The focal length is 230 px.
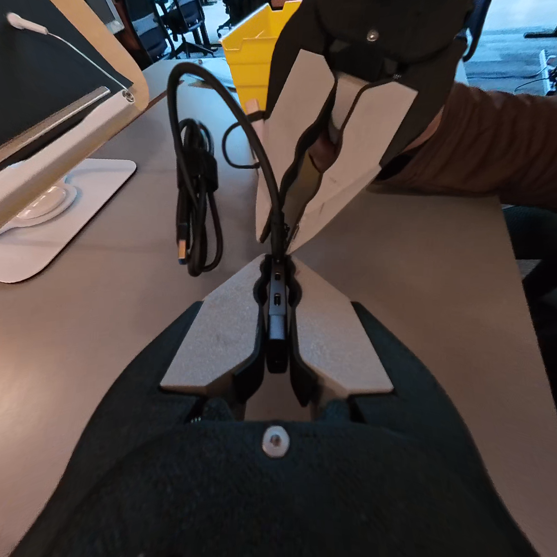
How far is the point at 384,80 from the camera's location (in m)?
0.119

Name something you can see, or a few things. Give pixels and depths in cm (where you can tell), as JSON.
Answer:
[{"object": "yellow bin", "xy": [250, 54], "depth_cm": 31.1}, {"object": "hub", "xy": [277, 301], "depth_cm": 10.4}, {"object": "monitor stand", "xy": [60, 217], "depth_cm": 29.8}, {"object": "tabletop", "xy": [392, 271], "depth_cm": 21.0}, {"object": "cable", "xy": [170, 99]}]

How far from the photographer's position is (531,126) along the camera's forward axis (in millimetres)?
215

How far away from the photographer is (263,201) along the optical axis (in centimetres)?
12.7

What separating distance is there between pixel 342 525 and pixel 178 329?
0.219 ft

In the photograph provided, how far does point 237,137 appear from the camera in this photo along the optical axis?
0.374 m

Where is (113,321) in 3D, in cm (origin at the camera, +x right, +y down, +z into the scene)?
(-14.8, 3.8, 21.0)

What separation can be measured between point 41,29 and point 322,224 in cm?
32.5

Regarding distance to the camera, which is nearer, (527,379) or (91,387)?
(527,379)

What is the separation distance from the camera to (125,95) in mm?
263

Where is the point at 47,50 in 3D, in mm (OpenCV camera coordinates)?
(-223, -220, 226)

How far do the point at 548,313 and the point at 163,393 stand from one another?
0.501m

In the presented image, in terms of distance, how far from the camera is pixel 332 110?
142mm

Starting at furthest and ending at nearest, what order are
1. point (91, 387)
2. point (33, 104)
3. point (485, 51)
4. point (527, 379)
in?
point (485, 51)
point (33, 104)
point (91, 387)
point (527, 379)

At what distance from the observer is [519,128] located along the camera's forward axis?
21.6 cm

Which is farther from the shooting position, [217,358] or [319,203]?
[319,203]

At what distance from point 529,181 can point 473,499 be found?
31.2cm

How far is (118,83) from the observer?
25.7 centimetres
